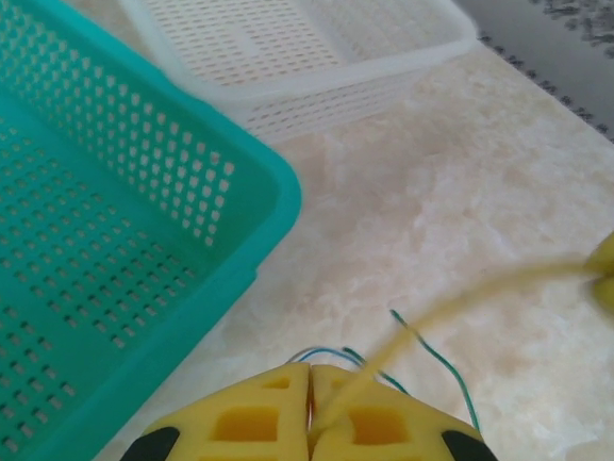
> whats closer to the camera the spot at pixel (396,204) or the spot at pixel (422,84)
spot at pixel (396,204)
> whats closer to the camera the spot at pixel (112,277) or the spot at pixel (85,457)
spot at pixel (85,457)
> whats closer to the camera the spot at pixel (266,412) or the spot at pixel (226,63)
spot at pixel (266,412)
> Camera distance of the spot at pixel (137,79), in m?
0.242
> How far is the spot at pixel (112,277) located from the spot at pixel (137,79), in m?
0.129
